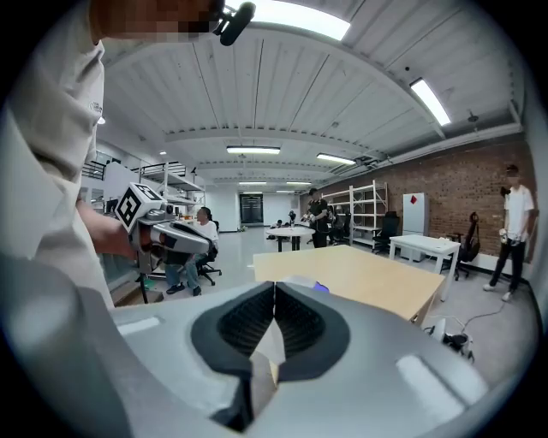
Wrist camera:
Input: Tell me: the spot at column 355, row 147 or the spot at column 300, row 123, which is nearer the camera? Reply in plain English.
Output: The spot at column 300, row 123, by the look of it.
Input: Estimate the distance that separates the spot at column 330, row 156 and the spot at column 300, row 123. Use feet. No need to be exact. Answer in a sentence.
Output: They're about 4 feet apart.
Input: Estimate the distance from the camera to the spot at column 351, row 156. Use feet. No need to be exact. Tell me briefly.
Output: 12 feet from the camera.
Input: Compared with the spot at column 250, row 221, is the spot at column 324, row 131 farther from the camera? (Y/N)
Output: N.
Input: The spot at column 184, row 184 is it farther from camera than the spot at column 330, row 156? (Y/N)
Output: N.
